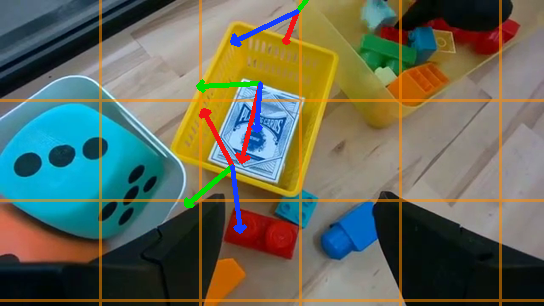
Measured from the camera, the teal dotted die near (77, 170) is 0.187 m away.
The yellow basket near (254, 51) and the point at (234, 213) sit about 0.171 m from each other.
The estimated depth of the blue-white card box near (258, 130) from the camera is 0.256 m.
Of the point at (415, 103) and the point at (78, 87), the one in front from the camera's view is the point at (78, 87).
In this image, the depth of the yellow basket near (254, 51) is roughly 0.294 m.
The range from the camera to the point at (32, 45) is 0.288 m.
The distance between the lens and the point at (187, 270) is 0.071 m.
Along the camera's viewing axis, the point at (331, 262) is 0.263 m out.
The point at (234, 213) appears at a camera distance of 0.241 m.
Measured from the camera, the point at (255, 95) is 0.267 m away.
